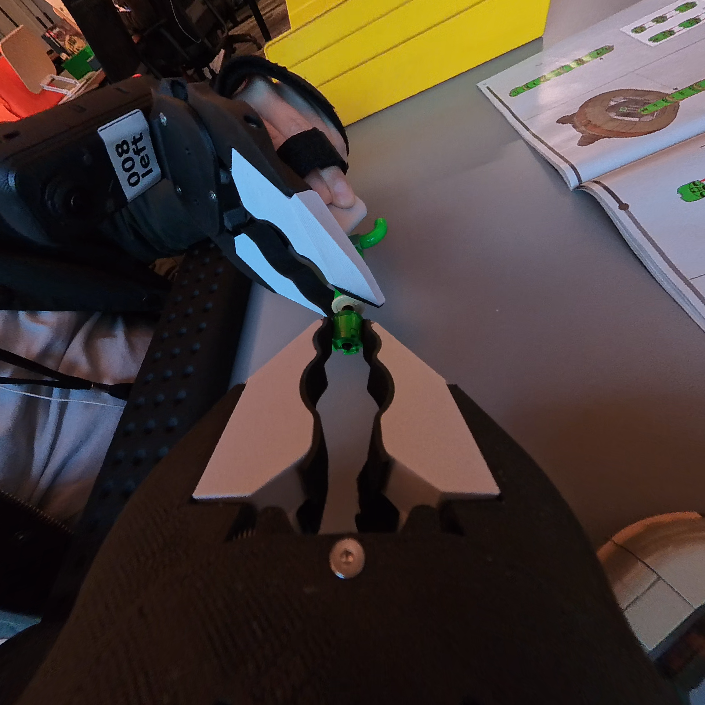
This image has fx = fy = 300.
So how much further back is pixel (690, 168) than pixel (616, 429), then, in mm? 29 millimeters
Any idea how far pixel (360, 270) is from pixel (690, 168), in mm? 202 millimeters
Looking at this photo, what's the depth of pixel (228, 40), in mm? 3047 millimeters
